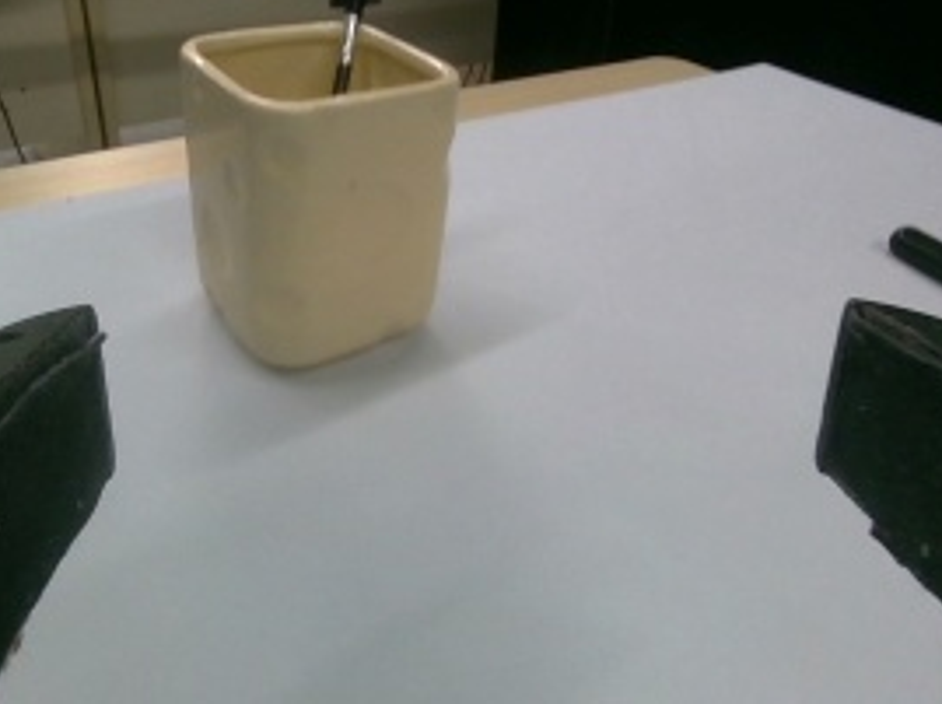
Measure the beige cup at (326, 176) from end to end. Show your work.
Actual size ≈ 13.1 cm
Edges: (315, 26), (340, 355)
Apparent size = sqrt((340 - 315)^2 + (355 - 26)^2) = 330 px
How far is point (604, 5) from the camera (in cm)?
150.2
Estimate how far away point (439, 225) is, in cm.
28.9
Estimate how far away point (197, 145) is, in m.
0.272
